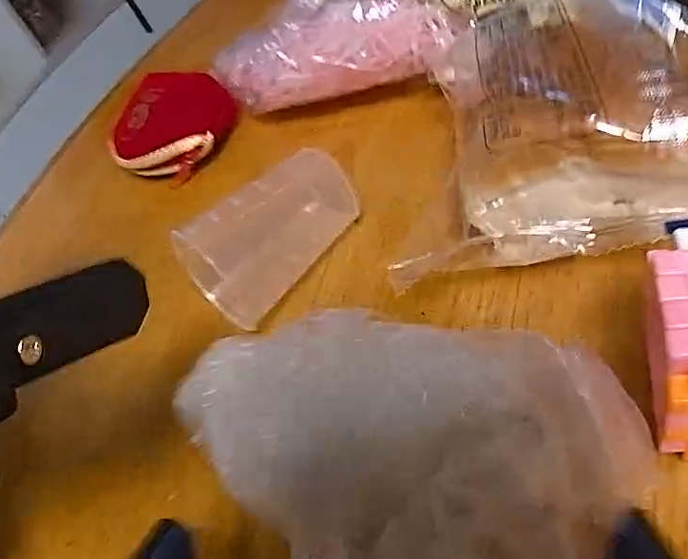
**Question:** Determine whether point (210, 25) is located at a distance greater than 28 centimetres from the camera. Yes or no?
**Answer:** yes

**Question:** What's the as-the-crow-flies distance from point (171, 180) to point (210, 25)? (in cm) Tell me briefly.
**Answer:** Just about 20.3 centimetres.

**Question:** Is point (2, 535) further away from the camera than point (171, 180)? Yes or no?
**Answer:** no

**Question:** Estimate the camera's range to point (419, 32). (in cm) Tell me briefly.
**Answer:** Close to 24.0 centimetres.

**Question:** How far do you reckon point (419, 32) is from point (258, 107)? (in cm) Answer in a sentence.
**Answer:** They're about 8.6 centimetres apart.

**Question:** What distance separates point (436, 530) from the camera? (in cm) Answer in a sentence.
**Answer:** Point (436, 530) sits about 11.9 centimetres away.

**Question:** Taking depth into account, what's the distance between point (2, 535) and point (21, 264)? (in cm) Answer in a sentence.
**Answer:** It comes to 16.5 centimetres.

